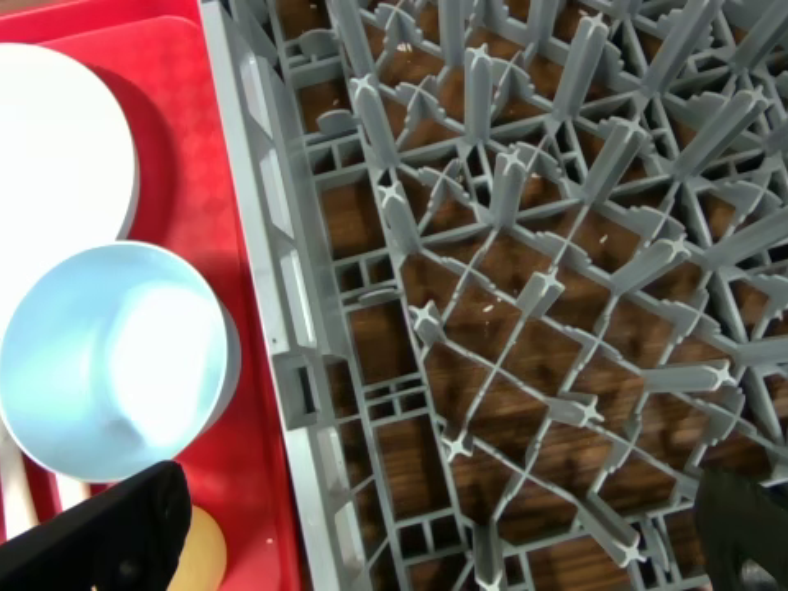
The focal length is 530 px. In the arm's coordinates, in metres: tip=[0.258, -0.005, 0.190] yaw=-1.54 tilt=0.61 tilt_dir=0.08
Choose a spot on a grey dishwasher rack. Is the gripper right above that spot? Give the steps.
Grey dishwasher rack: pixel (580, 247)
Where the gripper would land: (455, 426)
Offset right in the image: about 0.072 m
Offset up in the image: about 0.101 m
Image right, in the arm's axes = (cos(yaw), sin(yaw)) = (cos(-1.54), sin(-1.54)) = (0.031, -1.000)
Image up, in the arm's axes = (-sin(yaw), cos(yaw)) = (1.000, 0.031)
Move = offset right * image right + offset up * image up = 0.072 * (0.031, -1.000) + 0.101 * (1.000, 0.031) = (0.103, -0.069) m
Target = tip + move = (0.258, -0.005) + (0.103, -0.069) = (0.361, -0.074) m
Length of the move = sqrt(0.103^2 + (-0.069)^2) = 0.124 m
Lined up (within 0.02 m)? 0.124 >= 0.02, so no
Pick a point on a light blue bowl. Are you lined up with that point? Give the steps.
Light blue bowl: pixel (117, 361)
Where the gripper would land: (455, 426)
Offset right in the image: about -0.192 m
Offset up in the image: about 0.033 m
Image right, in the arm's axes = (cos(yaw), sin(yaw)) = (cos(-1.54), sin(-1.54)) = (0.031, -1.000)
Image up, in the arm's axes = (-sin(yaw), cos(yaw)) = (1.000, 0.031)
Move = offset right * image right + offset up * image up = -0.192 * (0.031, -1.000) + 0.033 * (1.000, 0.031) = (0.027, 0.193) m
Target = tip + move = (0.258, -0.005) + (0.027, 0.193) = (0.285, 0.188) m
Length of the move = sqrt(0.027^2 + 0.193^2) = 0.195 m
Lined up (within 0.02 m)? 0.195 >= 0.02, so no
